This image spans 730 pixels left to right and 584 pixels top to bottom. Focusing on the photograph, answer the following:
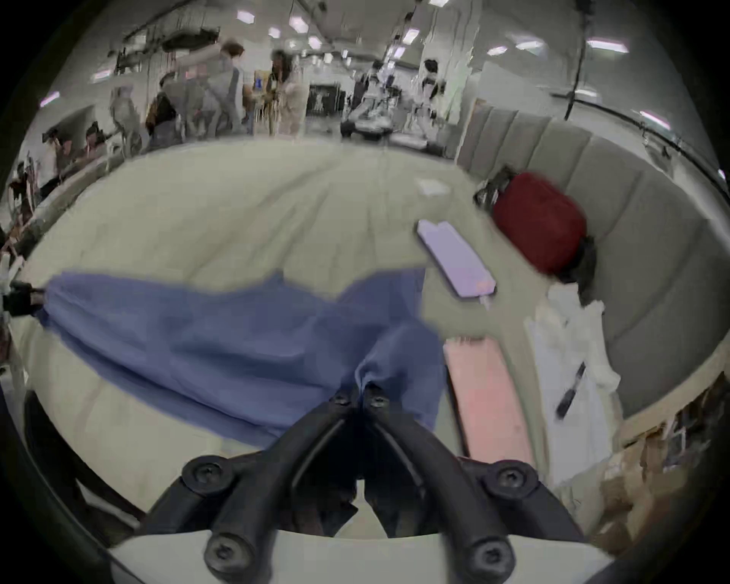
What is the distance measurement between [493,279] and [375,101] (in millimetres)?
3769

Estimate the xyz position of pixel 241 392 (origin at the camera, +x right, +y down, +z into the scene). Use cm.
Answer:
(-9.0, 7.4, 13.1)

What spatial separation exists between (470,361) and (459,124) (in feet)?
11.32

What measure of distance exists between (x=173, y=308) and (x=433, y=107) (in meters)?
3.18

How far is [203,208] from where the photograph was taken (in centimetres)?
29.4

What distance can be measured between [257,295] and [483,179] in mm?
819

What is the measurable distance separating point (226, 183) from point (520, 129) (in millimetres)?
823

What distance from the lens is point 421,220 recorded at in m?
0.37

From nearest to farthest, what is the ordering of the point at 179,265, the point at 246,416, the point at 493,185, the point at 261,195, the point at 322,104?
the point at 246,416, the point at 179,265, the point at 261,195, the point at 493,185, the point at 322,104

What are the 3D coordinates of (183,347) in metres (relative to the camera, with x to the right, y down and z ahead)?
(-0.149, 0.046, 0.133)

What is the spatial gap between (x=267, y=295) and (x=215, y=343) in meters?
0.07

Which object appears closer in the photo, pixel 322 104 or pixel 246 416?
pixel 246 416

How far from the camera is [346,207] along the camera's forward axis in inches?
14.07

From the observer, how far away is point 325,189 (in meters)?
0.40

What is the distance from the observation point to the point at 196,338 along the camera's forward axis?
0.467ft

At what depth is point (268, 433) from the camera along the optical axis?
0.12 metres

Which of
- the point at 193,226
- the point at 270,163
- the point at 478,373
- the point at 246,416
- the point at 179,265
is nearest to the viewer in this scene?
the point at 246,416

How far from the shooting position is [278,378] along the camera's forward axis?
14.5 centimetres

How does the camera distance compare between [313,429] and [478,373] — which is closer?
[313,429]

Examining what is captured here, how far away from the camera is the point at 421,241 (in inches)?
12.81

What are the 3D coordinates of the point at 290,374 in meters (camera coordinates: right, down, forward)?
(-0.055, 0.060, 0.146)

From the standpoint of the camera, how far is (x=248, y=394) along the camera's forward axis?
5.20 inches

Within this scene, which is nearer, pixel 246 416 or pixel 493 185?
pixel 246 416
